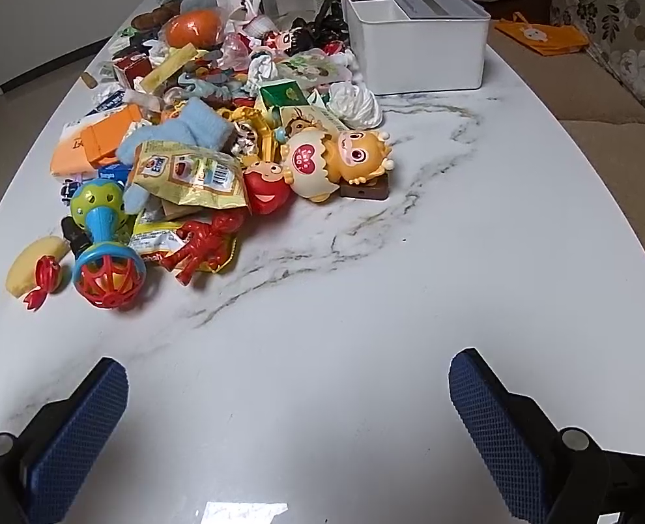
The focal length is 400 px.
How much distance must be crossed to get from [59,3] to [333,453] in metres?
3.710

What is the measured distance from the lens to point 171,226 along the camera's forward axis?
0.344 meters

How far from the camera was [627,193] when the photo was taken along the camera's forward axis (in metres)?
0.841

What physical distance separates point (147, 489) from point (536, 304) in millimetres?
330

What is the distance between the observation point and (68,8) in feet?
7.635

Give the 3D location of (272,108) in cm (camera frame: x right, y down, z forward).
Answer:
(-4.9, -15.2, 37.6)

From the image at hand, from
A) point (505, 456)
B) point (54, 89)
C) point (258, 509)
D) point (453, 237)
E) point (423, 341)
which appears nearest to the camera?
point (505, 456)

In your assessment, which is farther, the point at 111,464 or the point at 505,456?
the point at 111,464

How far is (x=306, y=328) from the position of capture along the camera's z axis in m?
0.305

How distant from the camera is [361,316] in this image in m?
0.306

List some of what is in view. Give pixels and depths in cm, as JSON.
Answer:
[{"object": "white plastic bin", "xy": [421, 47], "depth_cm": 42.1}, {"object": "crumpled white paper ball", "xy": [356, 103], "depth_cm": 40.8}, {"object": "yellow snack wrapper", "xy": [190, 177], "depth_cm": 29.9}, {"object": "light-blue knitted glove", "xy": [180, 135], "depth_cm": 35.7}]

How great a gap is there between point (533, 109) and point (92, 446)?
550mm

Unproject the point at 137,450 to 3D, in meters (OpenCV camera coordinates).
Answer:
(-0.135, 0.144, 0.254)

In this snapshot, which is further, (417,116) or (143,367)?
(417,116)

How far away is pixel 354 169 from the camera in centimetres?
33.9

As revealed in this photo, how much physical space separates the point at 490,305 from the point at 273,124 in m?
0.273

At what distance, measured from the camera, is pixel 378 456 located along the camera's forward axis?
24.3 cm

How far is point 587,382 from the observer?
0.814 ft
